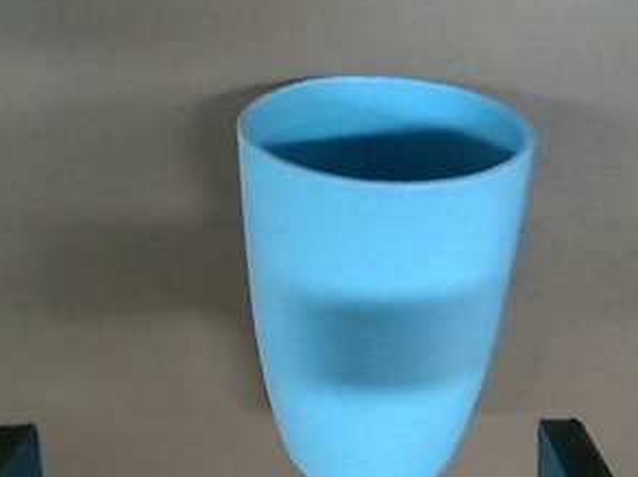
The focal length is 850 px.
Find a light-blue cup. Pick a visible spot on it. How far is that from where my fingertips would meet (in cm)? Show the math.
Where the fingertips would meet: at (291, 438), depth ≈ 16.4 cm
Light-blue cup: at (349, 345), depth ≈ 21.8 cm
Forward = object depth − fingertip depth = 21.8 − 16.4 = 5.4 cm
Right of the fingertips ≈ 1.1 cm
Down from the fingertips ≈ -0.5 cm
Straight-line distance = √(forward² + right² + down²) = √(5.4² + 1.1² + (-0.5)²) = 5.5 cm
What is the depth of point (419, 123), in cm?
25.8
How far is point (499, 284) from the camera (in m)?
0.233
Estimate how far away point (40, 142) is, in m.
0.263
